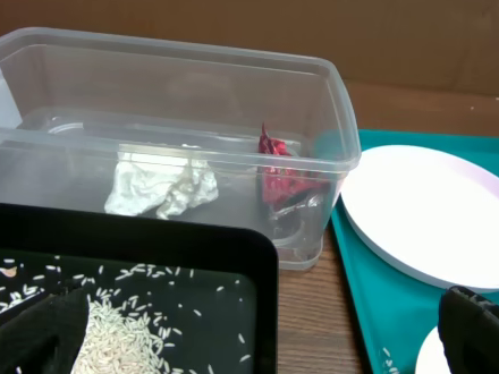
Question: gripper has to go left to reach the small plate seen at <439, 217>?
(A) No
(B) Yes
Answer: A

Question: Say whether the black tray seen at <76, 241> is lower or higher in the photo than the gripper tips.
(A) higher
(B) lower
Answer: A

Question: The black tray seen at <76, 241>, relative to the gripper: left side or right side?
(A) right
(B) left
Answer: B

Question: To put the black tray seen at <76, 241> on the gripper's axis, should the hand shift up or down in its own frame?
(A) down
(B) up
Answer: A

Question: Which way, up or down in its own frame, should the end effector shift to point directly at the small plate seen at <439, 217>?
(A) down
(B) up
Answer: A

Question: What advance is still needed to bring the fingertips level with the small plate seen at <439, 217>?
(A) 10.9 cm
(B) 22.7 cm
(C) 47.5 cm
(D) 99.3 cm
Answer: B

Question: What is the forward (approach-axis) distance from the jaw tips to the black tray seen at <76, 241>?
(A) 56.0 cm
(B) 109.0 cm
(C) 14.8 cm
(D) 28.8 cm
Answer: C

